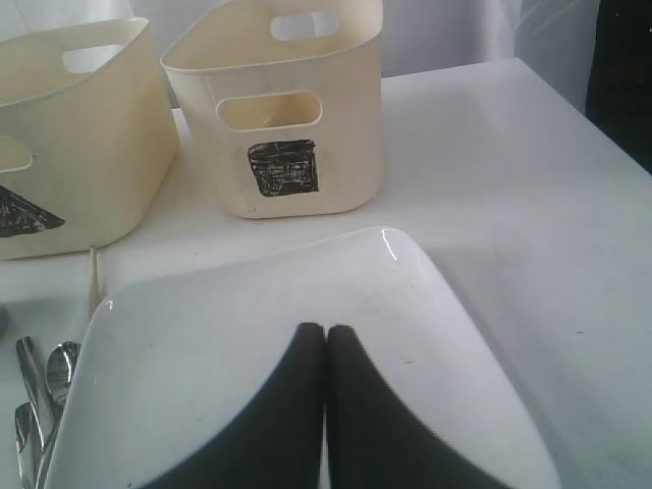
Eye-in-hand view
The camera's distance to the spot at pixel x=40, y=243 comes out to 0.469 metres.
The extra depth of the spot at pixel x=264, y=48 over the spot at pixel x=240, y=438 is 0.552 metres.
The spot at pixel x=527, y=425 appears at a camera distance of 0.265 metres.
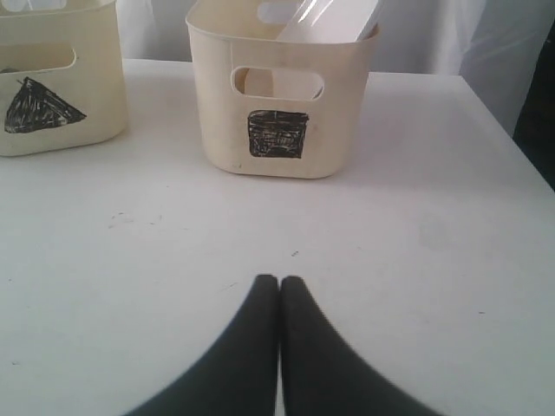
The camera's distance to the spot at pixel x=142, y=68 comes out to 0.707 metres.
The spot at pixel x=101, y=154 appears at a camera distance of 0.489 metres.
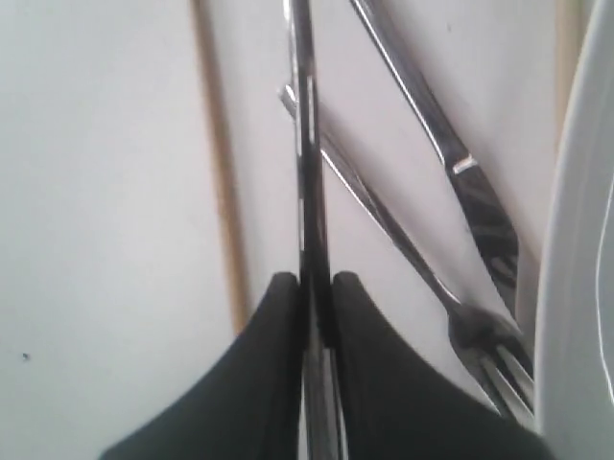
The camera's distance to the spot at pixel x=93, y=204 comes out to 0.220 metres.
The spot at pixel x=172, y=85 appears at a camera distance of 0.203 metres.
